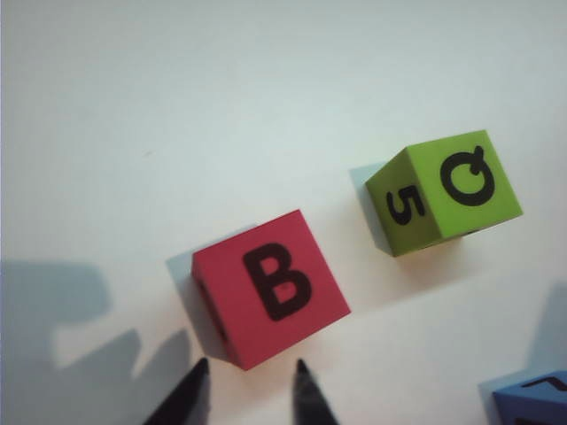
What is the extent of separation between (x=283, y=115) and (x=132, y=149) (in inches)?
3.58

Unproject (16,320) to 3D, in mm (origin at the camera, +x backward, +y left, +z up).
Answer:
(-184, 125, -49)

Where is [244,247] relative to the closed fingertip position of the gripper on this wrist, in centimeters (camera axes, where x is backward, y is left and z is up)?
(-7.3, 1.0, 2.4)

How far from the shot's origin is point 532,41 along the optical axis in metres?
0.327

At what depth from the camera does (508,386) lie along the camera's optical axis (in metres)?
0.232

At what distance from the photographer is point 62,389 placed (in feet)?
0.592

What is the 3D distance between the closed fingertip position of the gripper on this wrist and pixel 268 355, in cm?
6.5

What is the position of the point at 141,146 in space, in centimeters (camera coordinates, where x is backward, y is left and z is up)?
(-22.2, 8.2, 3.7)

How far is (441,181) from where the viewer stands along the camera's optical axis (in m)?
0.202

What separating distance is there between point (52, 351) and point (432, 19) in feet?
1.066

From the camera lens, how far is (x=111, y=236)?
204 millimetres

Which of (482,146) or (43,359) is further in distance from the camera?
(482,146)

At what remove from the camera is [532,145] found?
293mm

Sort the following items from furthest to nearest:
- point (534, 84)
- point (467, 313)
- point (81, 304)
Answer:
point (534, 84)
point (467, 313)
point (81, 304)

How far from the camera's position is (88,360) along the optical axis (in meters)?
0.186

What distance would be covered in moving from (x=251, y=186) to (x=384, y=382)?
130mm

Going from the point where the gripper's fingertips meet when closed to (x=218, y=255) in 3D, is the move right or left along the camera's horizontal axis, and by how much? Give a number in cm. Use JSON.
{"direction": "left", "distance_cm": 2.0}

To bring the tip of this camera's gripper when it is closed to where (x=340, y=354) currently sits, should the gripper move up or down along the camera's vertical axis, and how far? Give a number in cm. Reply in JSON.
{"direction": "down", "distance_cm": 3.7}

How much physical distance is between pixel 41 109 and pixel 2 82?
2.5 centimetres

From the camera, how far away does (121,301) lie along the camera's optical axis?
0.197 meters

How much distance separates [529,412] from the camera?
0.670 ft

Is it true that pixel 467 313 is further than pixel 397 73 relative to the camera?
No

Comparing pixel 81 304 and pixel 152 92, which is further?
pixel 152 92

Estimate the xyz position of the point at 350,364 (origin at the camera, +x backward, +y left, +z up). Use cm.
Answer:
(-21.5, -3.2, -8.0)

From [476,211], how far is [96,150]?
0.199m

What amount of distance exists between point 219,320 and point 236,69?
6.20 inches

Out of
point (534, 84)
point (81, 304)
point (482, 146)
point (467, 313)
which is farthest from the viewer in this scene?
point (534, 84)
